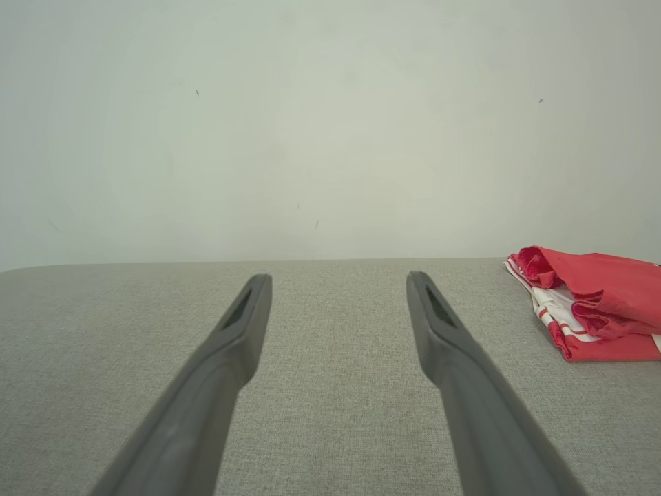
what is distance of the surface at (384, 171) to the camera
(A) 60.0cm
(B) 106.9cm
(A)
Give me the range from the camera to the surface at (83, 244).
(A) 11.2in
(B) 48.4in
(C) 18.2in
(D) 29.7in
(D)
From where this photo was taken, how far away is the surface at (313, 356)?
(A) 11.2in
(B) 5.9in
(A)
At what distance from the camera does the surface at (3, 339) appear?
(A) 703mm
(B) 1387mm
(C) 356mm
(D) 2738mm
(C)
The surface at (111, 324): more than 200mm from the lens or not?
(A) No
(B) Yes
(B)
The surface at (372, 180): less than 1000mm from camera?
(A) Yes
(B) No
(A)
